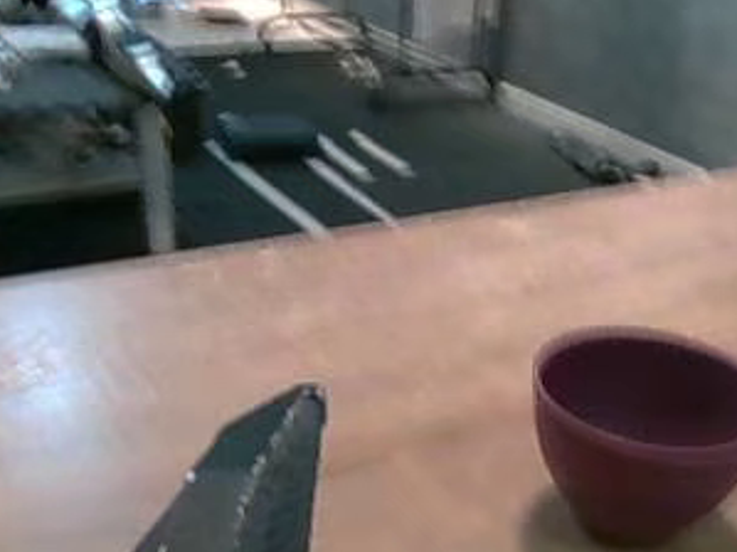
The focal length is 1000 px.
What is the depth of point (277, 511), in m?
0.089
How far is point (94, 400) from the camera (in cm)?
45.8
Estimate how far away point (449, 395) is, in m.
0.499
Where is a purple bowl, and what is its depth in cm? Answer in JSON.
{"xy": [651, 459], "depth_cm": 36.4}
